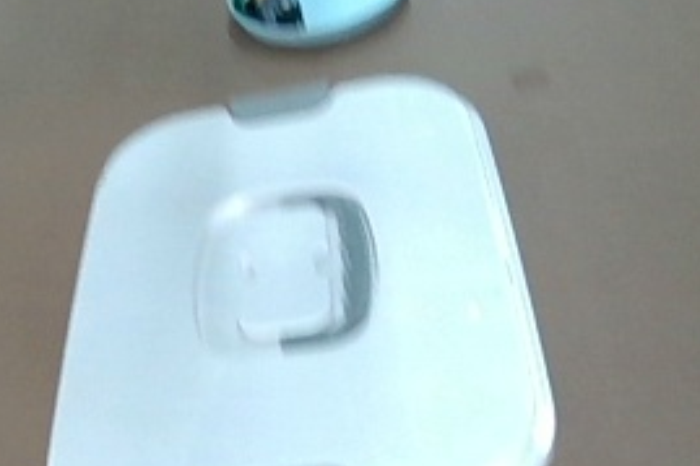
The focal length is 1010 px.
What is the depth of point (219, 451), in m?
0.464
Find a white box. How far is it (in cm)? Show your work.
Pixel: (300, 433)
Opposite edges: (55, 414), (534, 329)
Apparent span = sqrt((534 - 55)^2 + (414 - 329)^2) = 486 px
True span ≈ 23.4 cm
Depth = focal length * true span / apparent span = 1010 * 23.4 / 486 = 48.6 cm
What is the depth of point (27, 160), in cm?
94.2
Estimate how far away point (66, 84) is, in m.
1.018
